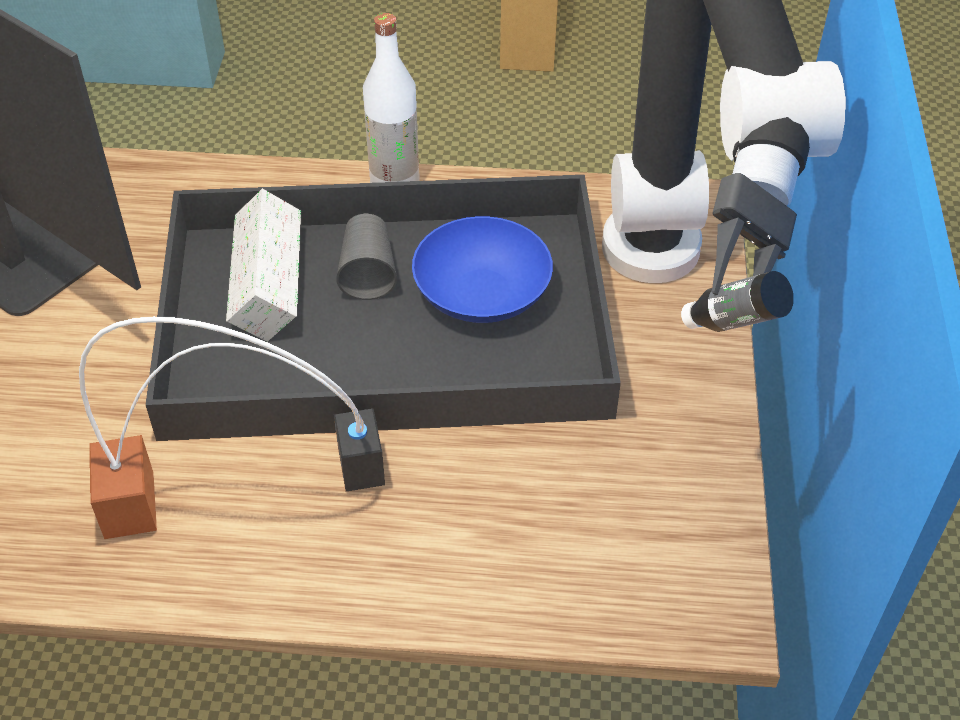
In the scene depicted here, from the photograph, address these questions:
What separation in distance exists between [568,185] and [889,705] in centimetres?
105.5

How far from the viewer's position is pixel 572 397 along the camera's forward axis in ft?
5.549

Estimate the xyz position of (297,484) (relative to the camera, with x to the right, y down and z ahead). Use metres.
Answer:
(-0.231, 0.157, 1.662)

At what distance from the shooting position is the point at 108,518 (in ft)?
5.168

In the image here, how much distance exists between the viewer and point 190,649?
2.293 meters

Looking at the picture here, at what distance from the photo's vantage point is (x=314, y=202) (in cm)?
193.3

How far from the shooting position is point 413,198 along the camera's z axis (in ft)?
6.363

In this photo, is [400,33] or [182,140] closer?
[182,140]

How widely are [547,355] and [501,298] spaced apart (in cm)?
12.1

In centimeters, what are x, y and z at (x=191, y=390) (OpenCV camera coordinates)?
(-38.6, 4.1, 175.8)

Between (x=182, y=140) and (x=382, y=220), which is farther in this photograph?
(x=182, y=140)

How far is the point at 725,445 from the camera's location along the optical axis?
1704 millimetres

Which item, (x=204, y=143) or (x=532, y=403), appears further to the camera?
(x=204, y=143)

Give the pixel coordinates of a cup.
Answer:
(366, 273)

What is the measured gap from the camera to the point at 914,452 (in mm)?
1276

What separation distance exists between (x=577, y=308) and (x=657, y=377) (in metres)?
0.161

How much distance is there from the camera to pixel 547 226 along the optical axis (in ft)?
6.453

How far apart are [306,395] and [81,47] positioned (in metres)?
1.942
